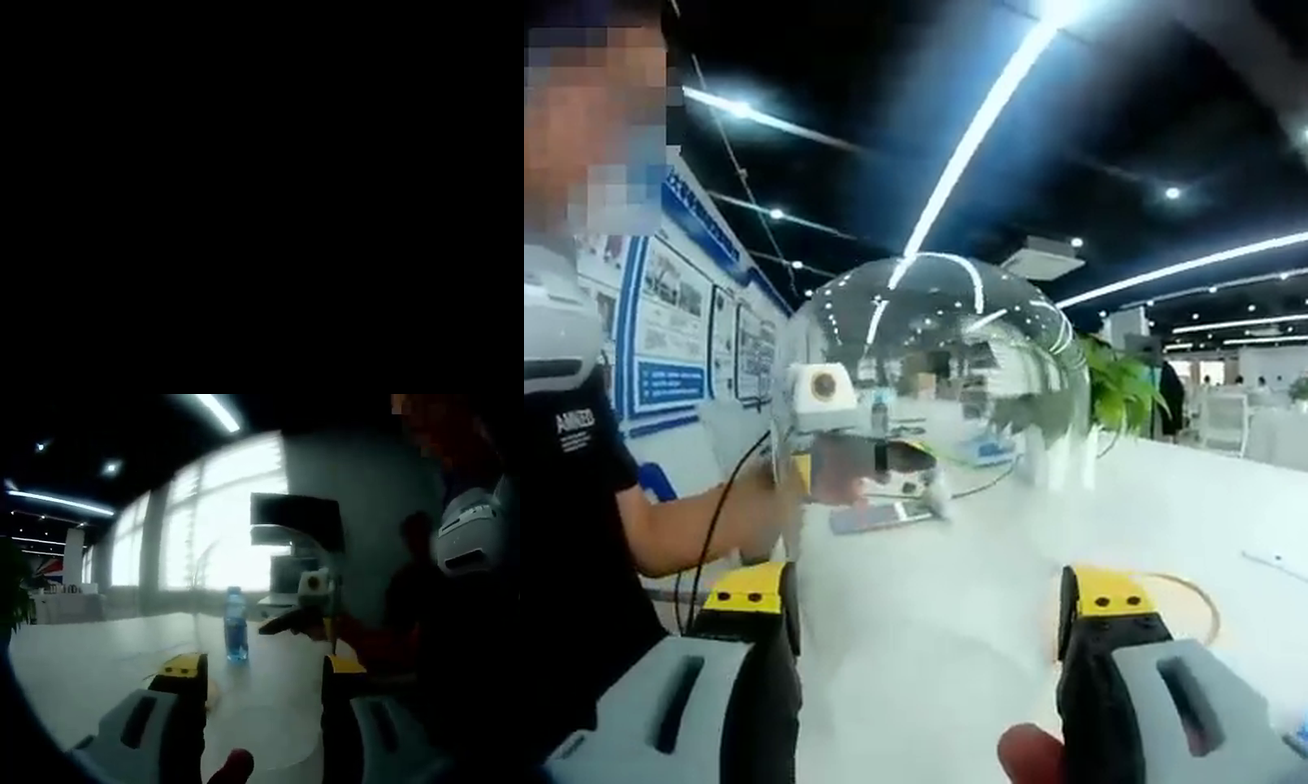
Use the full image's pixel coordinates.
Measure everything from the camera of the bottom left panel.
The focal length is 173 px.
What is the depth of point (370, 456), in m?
1.049
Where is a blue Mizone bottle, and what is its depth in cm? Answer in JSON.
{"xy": [235, 626], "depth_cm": 44.3}
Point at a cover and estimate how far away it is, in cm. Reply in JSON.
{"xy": [260, 719], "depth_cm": 21.0}
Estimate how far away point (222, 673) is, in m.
0.372
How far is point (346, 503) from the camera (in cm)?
117.1
